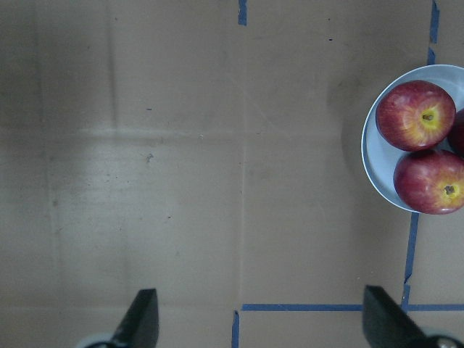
Move the jaws to point at the apple seen at (416, 112): how far each way? -> Right 0.180 meters, then up 0.103 meters.
Teleop check — nudging the hand 0.1 meters forward, would it still be short of the apple seen at (416, 112)? Reply YES or NO. -> YES.
